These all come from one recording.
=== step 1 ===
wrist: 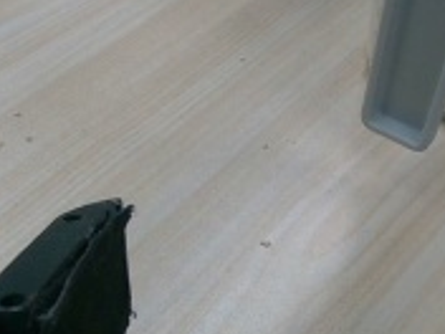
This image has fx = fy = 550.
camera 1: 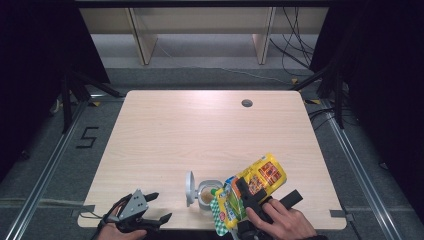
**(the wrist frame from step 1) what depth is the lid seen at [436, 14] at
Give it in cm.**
~13.0 cm

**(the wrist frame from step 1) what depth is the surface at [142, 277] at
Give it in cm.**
~16.5 cm

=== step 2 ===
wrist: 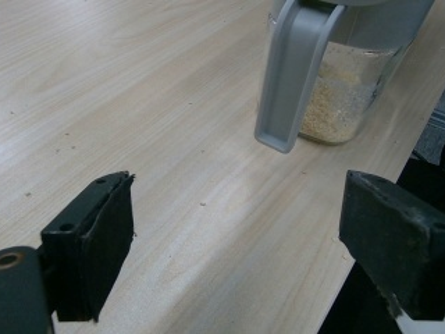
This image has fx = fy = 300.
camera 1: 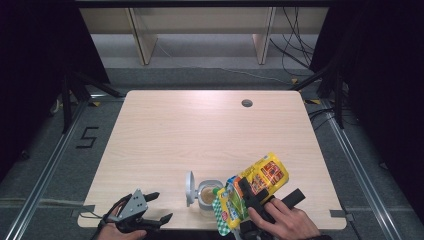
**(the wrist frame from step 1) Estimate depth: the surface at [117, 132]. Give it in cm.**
~20.3 cm

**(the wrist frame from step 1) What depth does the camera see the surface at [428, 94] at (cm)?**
~14.3 cm

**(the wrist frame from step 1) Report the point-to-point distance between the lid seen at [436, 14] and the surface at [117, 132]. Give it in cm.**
~11.8 cm

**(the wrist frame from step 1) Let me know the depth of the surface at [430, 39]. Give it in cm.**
~13.5 cm

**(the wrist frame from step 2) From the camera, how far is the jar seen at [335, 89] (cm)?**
~16.4 cm

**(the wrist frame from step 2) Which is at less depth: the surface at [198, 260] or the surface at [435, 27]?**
the surface at [198, 260]

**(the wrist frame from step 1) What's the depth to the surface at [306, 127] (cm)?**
~19.7 cm

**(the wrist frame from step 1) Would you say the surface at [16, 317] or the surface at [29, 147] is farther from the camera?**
the surface at [29, 147]

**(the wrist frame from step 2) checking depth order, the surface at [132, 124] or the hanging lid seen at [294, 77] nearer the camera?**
the hanging lid seen at [294, 77]

